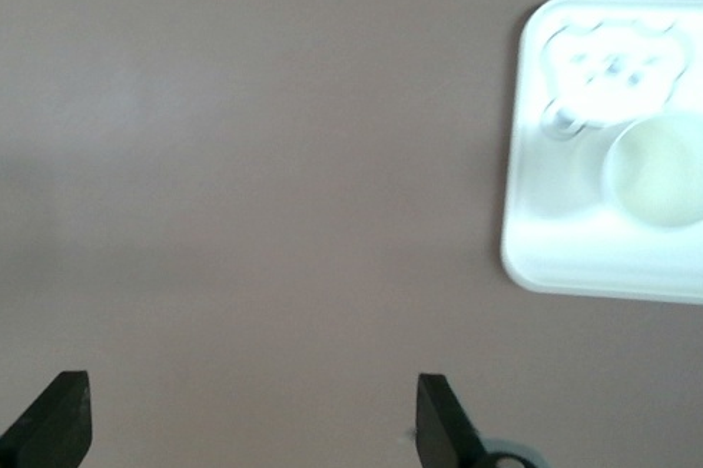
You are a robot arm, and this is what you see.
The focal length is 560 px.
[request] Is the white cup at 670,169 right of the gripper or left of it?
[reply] right
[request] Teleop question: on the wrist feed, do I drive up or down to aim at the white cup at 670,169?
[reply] up
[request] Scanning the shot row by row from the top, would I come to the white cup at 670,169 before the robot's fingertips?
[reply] yes
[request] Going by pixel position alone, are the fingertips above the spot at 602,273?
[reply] no
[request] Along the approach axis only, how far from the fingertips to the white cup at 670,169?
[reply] 25.7 cm
